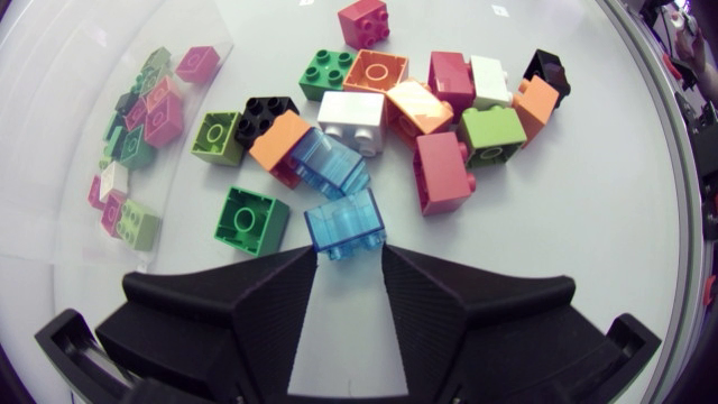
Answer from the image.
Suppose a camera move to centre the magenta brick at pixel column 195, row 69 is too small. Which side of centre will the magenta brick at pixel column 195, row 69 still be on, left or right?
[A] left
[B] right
A
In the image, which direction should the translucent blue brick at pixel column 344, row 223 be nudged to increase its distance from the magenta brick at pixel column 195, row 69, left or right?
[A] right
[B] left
A
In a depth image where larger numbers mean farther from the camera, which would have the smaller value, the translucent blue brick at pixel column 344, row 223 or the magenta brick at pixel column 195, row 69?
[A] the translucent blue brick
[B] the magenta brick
A
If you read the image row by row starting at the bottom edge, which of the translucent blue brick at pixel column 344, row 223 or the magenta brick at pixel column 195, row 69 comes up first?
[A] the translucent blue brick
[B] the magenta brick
A
